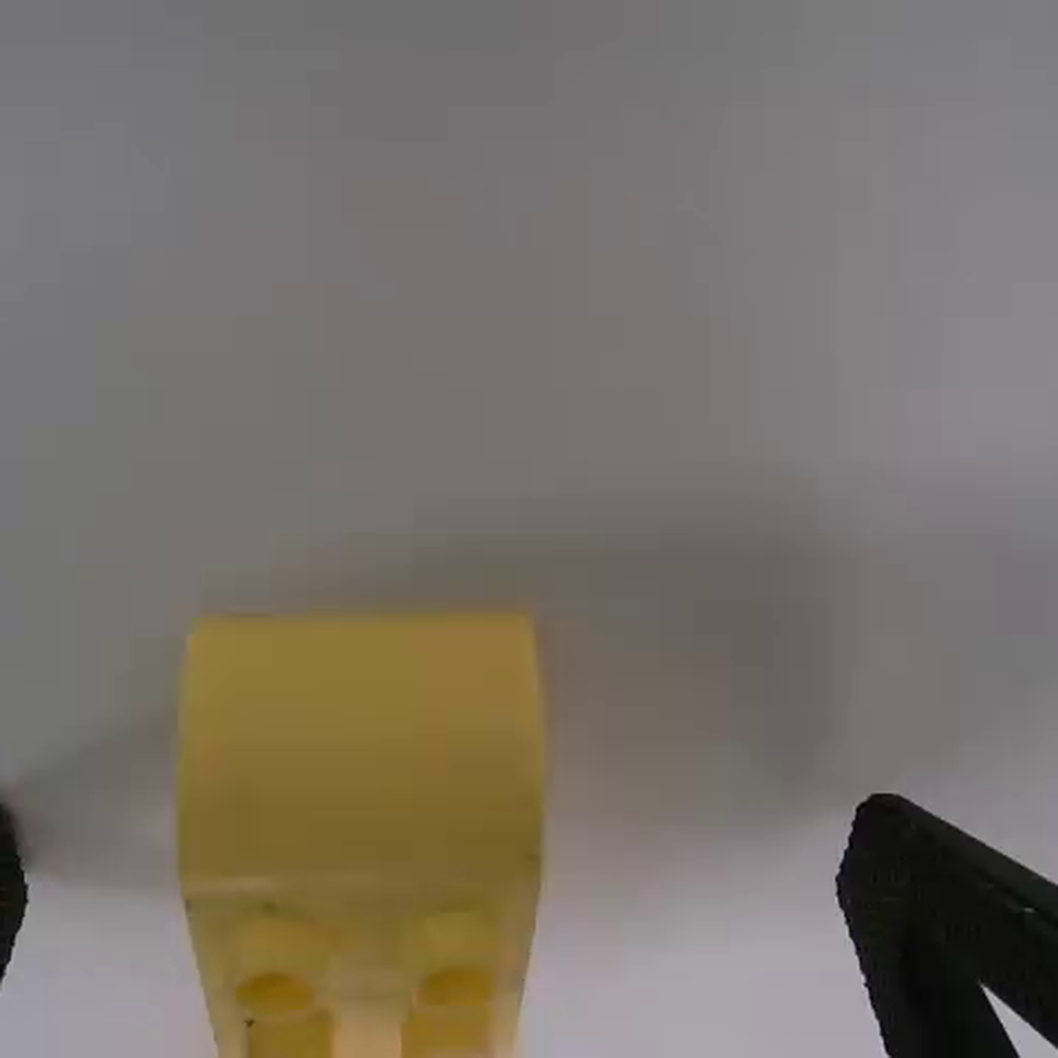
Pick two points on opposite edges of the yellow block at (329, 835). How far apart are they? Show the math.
True span ≈ 3.2 cm
Edge pixels: (177, 835), (541, 835)
Span in pixels = 541 − 177 = 364 px
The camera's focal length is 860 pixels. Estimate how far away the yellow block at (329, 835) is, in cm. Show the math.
Depth = focal length × true span ÷ span in pixels = 860 × 3.2 ÷ 364 = 7.6 cm
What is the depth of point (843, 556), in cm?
8.1
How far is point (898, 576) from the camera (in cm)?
8.3
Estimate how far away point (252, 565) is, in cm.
7.8
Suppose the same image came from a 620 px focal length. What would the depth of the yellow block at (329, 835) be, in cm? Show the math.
Depth = focal length × true span ÷ span in pixels = 620 × 3.2 ÷ 364 = 5.5 cm
